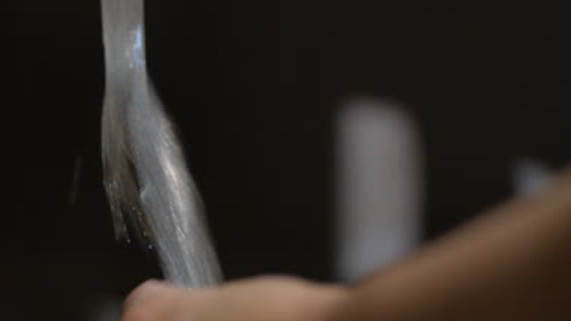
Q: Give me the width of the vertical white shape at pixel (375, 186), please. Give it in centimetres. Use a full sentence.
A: Width-wise, the vertical white shape at pixel (375, 186) comes in at 8.0 cm.
